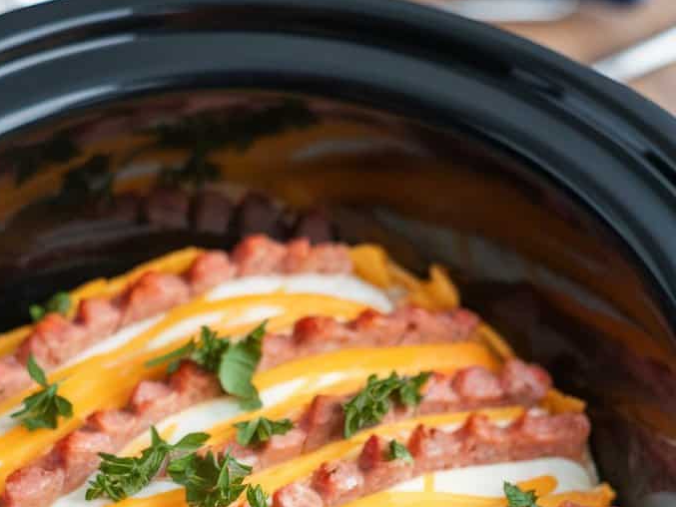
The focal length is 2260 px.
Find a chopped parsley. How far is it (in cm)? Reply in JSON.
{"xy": [139, 467], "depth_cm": 64.5}
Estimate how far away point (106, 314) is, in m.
0.699
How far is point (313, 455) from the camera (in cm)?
65.8
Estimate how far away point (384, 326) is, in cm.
69.7
